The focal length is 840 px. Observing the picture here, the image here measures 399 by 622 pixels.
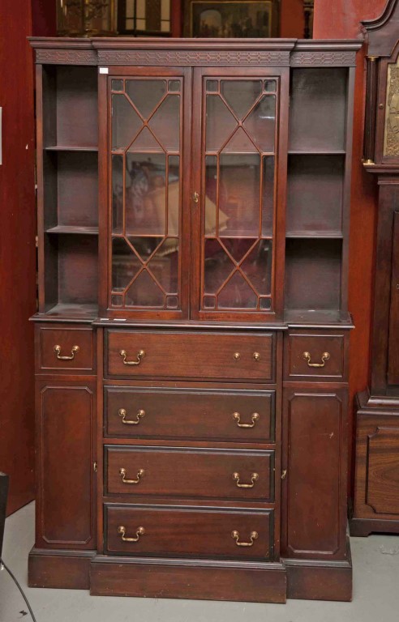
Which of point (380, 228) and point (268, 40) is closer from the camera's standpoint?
point (268, 40)

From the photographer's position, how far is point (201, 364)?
127 inches

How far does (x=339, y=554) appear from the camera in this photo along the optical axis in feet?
10.8

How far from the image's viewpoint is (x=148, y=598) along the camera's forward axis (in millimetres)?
3279

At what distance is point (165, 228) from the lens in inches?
126

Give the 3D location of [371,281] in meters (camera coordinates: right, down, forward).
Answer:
(0.77, -0.13, 3.76)

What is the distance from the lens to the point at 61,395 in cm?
328

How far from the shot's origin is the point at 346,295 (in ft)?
10.7

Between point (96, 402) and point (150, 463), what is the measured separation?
1.05ft

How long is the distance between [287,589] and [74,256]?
159 cm

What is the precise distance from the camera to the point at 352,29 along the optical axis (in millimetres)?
3582

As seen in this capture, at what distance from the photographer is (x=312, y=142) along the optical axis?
334 centimetres

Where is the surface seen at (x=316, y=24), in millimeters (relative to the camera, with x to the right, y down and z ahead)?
(502, -1227, 3600)

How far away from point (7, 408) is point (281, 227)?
61.7 inches

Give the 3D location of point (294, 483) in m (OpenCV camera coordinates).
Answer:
(0.37, 0.67, 3.27)

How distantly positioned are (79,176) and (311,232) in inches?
38.6

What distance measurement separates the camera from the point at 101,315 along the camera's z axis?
326 centimetres

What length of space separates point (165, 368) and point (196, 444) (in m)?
0.32

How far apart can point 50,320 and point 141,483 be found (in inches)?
28.7

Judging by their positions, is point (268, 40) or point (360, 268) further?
point (360, 268)
